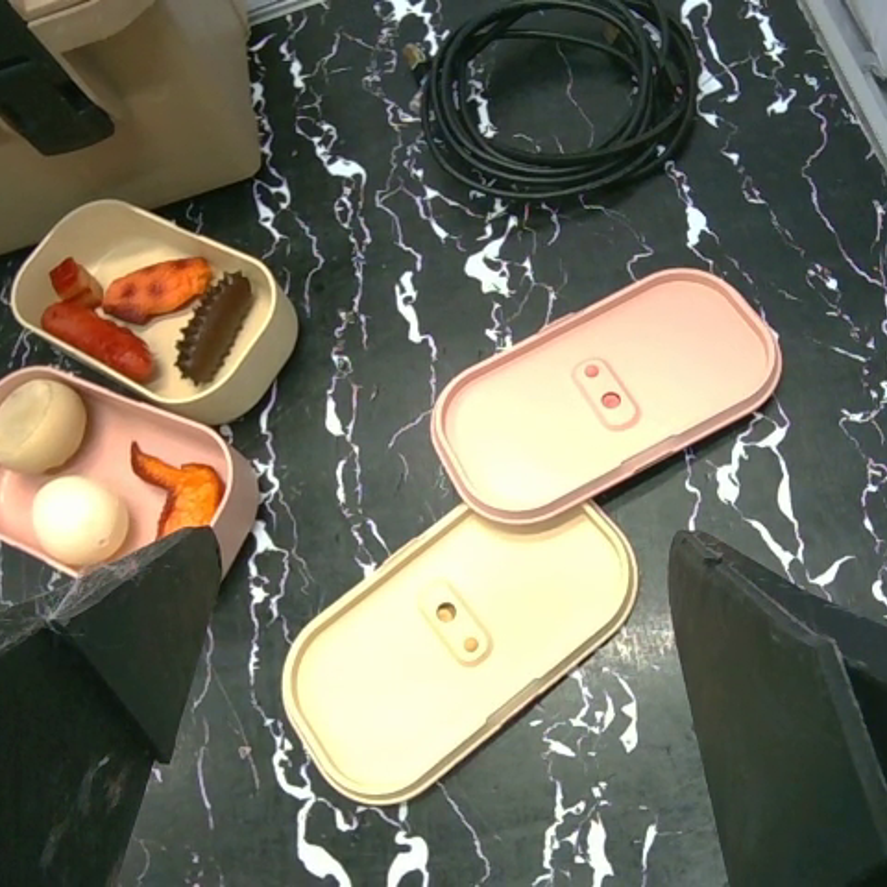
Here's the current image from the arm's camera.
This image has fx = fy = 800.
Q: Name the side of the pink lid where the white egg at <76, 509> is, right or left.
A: left
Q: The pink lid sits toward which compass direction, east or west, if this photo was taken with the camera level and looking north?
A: east
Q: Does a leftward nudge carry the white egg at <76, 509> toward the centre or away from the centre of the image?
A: away from the centre
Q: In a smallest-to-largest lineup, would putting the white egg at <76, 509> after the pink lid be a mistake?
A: yes
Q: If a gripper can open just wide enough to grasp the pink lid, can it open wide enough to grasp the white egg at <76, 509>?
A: yes
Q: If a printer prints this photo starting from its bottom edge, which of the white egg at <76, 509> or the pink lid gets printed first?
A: the white egg
